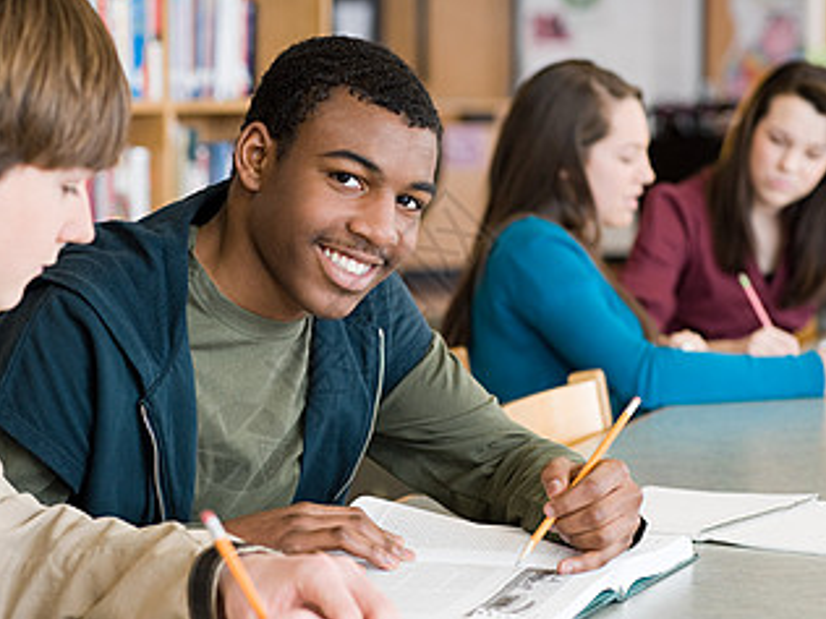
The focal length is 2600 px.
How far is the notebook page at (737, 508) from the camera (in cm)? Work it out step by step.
Edges: (642, 489), (817, 498)
Actual span ≈ 19.1 cm
Span in the image = √((817 - 642)² + (498 - 489)²) = 175 px
Depth = focal length · actual span / span in the image = 2600 · 19.1 / 175 = 283.8 cm
